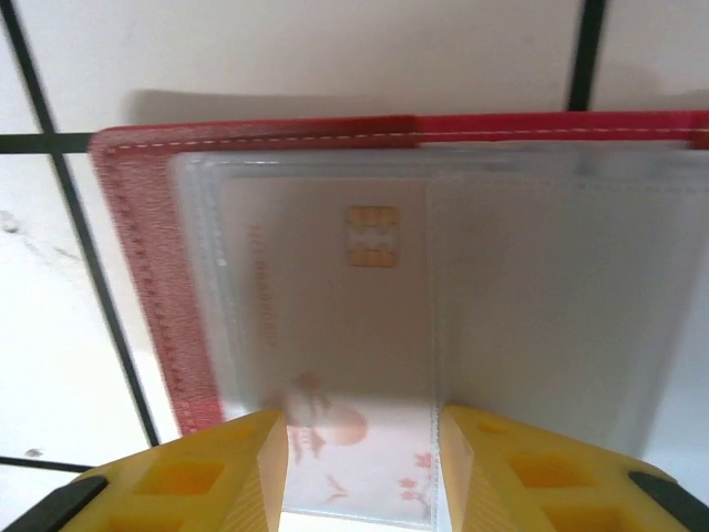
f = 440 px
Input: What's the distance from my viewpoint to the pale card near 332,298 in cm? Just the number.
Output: 8.4
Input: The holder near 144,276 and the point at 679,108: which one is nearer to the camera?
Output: point at 679,108
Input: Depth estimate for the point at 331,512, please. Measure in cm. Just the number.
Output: 11.3
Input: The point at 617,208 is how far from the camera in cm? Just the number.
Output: 6.9
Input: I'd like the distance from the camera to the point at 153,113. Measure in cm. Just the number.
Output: 8.3
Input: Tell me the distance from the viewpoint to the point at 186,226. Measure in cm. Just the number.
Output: 8.5
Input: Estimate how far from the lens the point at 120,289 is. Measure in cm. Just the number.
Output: 10.3
